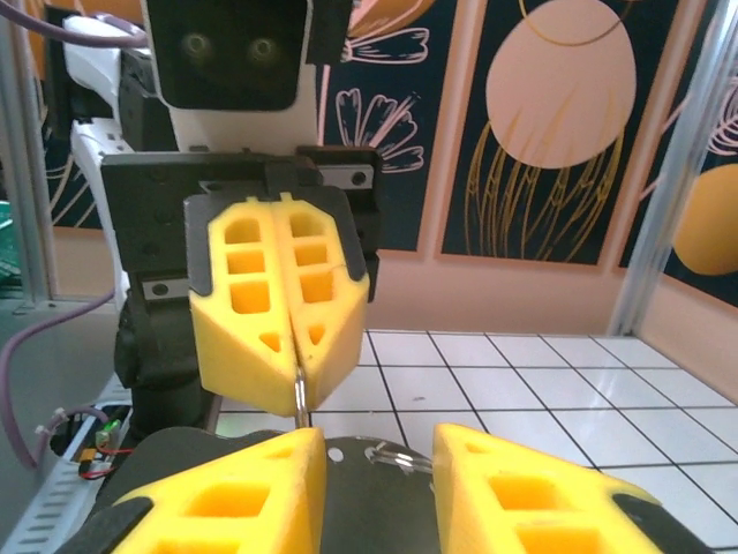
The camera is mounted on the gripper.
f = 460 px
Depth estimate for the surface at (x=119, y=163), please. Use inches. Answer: Approximately 5.6 in.
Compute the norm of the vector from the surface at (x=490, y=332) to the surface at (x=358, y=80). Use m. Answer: Approximately 0.450 m.
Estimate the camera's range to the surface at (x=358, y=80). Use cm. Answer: Approximately 65.9 cm.
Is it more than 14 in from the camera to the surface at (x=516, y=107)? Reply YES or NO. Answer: YES.
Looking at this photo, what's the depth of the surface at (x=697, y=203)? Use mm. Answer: Approximately 763 mm.
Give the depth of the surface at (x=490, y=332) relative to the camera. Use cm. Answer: Approximately 76.4 cm.
